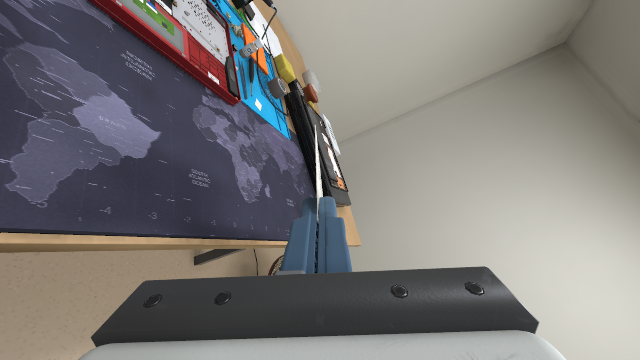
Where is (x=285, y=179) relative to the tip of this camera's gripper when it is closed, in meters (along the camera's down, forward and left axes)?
(-0.022, 0.318, 0.071)

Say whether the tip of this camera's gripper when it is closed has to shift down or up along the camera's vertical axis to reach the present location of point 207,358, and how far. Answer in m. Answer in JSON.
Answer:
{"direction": "down", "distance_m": 0.018}

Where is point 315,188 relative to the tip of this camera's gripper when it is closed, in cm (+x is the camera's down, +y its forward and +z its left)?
(0.2, 45.1, 1.2)

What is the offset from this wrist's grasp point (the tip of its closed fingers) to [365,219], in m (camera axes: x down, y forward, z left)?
(0.332, 1.904, -0.406)

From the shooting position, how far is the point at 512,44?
5.574 ft

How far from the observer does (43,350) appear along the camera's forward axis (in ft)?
1.937

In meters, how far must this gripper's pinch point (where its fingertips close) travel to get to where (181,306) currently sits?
0.106

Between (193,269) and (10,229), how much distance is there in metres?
1.076

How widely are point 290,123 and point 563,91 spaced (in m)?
2.264

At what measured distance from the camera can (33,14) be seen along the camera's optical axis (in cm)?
17.6

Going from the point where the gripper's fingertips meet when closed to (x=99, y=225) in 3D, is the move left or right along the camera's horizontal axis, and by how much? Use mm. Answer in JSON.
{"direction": "left", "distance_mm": 156}

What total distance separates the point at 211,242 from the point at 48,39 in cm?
21.1

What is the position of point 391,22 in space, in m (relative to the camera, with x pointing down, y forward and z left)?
(-0.874, 1.286, -0.397)

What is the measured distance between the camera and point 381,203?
6.721 feet

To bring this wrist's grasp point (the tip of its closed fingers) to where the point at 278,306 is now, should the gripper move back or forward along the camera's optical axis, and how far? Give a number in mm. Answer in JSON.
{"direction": "back", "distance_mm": 99}

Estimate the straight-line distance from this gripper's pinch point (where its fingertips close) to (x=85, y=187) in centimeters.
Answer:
16.7

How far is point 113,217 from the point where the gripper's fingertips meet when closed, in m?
0.155

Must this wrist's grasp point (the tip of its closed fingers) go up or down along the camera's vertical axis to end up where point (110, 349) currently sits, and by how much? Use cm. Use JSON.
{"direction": "down", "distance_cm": 1.9}

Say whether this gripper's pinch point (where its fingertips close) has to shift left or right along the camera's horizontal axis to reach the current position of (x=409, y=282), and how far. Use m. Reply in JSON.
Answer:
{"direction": "right", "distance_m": 0.027}

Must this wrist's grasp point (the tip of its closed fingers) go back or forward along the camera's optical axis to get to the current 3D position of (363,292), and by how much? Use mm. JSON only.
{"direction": "back", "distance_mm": 97}
